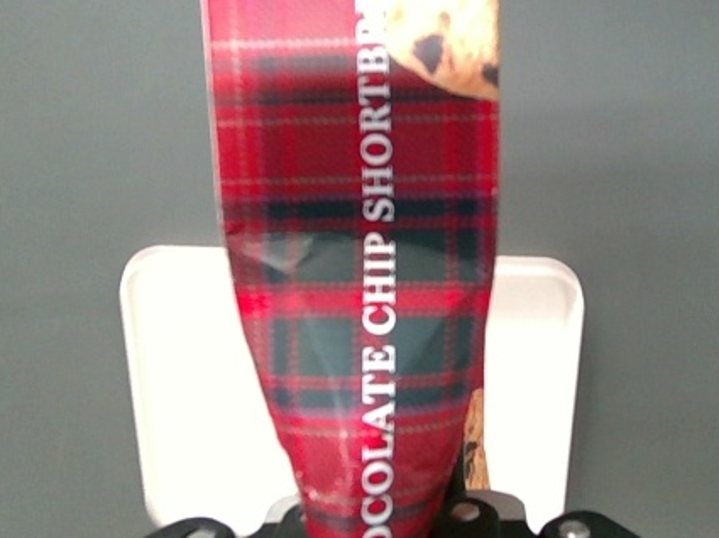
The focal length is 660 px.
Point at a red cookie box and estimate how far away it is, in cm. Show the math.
Pixel: (357, 215)
Edges: (229, 256), (496, 245)
Size in pixels = √((496 − 229)² + (256 − 245)²) = 267 px
Actual size ≈ 3.5 cm
Depth = focal length × actual size ÷ size in pixels = 660 × 3.5 ÷ 267 = 8.7 cm
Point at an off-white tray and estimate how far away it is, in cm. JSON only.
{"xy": [180, 386], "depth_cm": 55.6}
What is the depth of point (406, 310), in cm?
8.6
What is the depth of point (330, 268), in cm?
8.6
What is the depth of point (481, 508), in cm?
11.7
